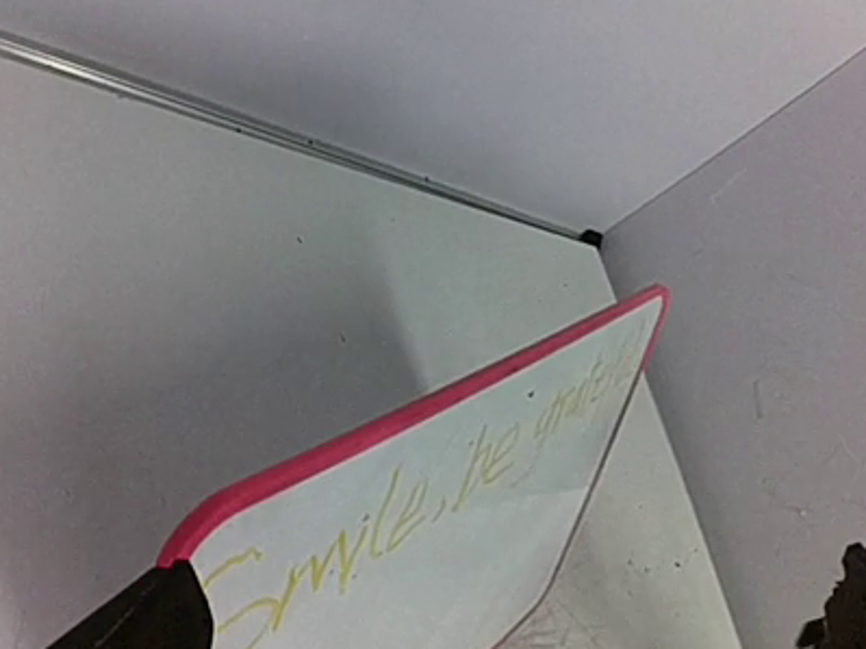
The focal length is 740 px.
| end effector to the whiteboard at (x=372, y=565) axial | 11.6 centimetres |
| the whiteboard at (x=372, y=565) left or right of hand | Left |
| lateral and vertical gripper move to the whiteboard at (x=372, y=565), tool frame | Left by 5.6 centimetres and down by 13.4 centimetres |
